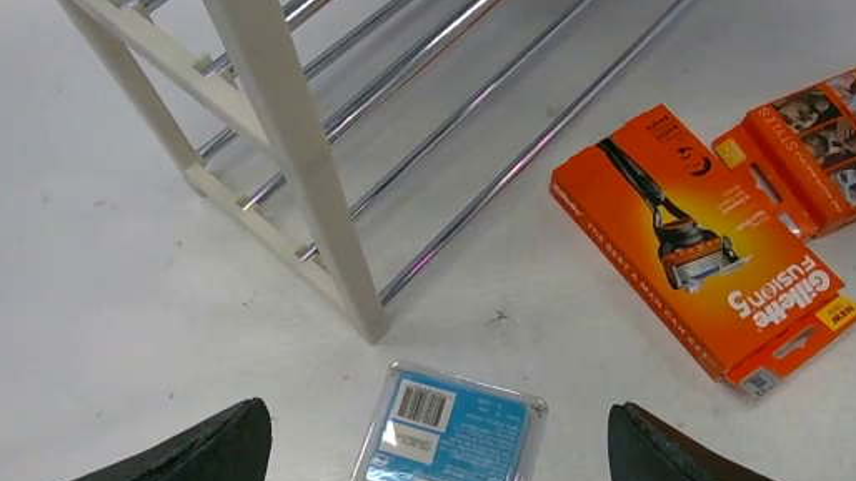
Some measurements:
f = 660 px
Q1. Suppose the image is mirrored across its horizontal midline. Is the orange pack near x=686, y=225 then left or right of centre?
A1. right

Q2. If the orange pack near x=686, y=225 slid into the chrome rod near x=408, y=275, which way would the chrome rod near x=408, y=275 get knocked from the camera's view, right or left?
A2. left

